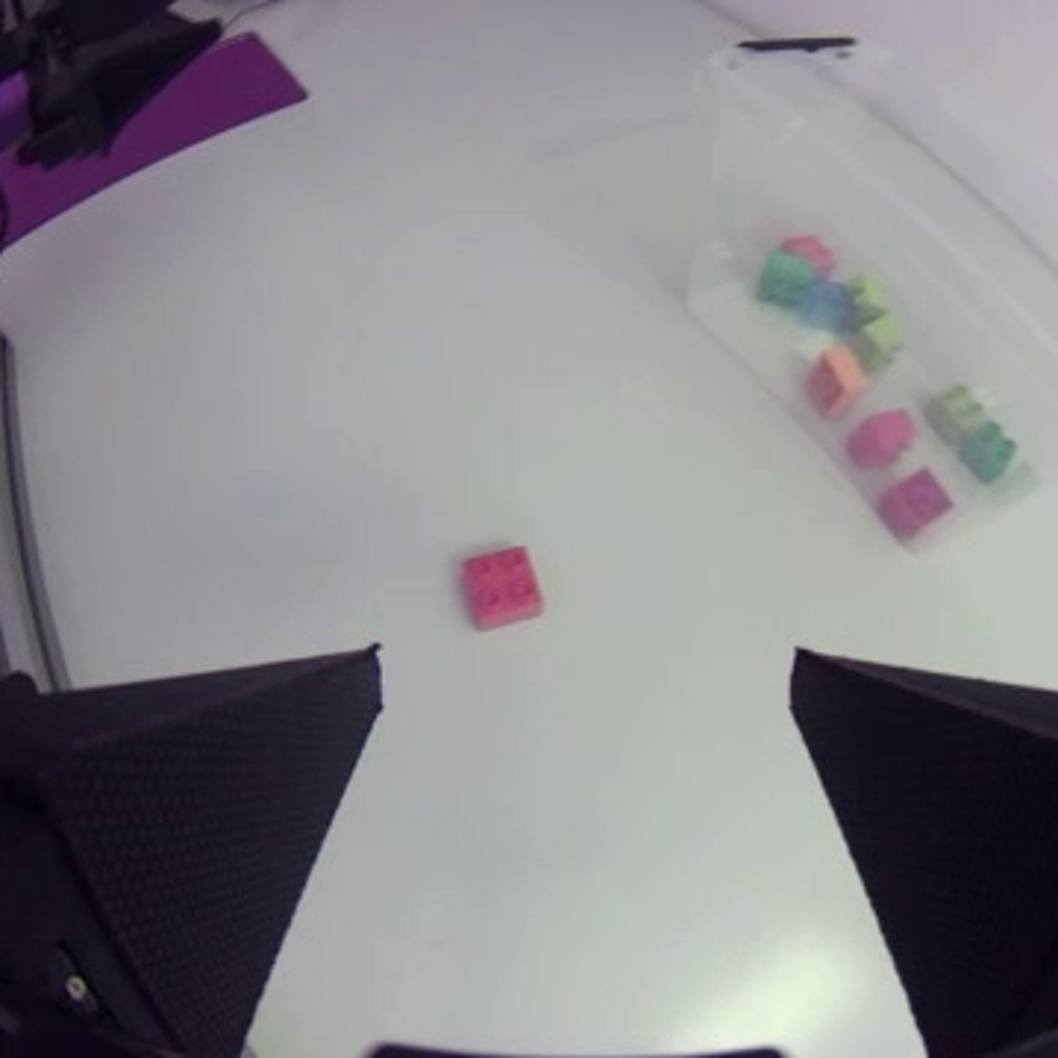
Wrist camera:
**Does the red brick surpass 1 inch in width? True or false?**
true

**Is the red brick nearer the camera than the container, or is it the reverse?**
the red brick

